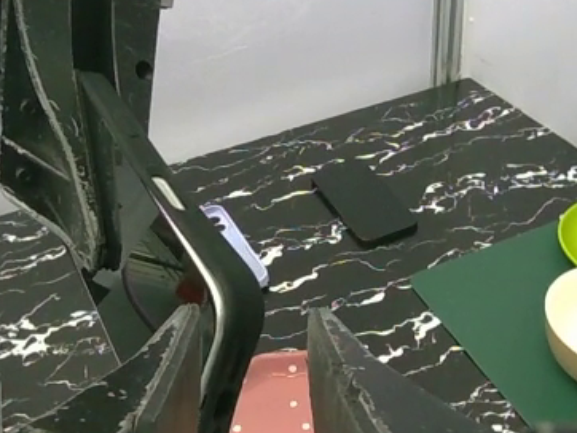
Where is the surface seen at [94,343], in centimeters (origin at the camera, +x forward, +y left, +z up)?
(59.9, 19.0, -12.4)

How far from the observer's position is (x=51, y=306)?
0.644 metres

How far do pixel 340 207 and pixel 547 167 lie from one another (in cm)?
25.4

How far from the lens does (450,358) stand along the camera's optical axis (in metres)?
0.545

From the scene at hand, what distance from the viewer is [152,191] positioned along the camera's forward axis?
184 mm

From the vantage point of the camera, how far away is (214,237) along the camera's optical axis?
170 mm

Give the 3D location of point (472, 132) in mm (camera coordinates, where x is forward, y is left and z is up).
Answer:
(831, -240, 109)

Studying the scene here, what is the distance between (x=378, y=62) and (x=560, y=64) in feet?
0.844

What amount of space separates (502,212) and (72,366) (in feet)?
1.569

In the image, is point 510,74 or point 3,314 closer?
point 3,314

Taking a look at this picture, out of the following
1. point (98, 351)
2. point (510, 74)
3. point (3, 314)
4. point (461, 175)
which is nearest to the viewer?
point (98, 351)

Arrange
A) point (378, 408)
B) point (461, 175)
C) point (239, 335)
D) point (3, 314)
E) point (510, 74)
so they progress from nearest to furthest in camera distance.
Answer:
point (378, 408) → point (239, 335) → point (3, 314) → point (461, 175) → point (510, 74)

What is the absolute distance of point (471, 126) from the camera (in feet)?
2.763

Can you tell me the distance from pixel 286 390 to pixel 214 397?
0.371 metres

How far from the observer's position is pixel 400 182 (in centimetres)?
75.9

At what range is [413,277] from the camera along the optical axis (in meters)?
0.627

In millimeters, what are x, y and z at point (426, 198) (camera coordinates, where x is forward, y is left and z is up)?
(730, -159, 21)

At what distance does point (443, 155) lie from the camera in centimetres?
79.7

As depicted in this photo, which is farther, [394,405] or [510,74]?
[510,74]

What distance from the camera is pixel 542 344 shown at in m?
0.545

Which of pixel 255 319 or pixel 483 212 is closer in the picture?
pixel 255 319

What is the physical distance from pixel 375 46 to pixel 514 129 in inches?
9.06

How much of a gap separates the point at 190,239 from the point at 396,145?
26.96 inches
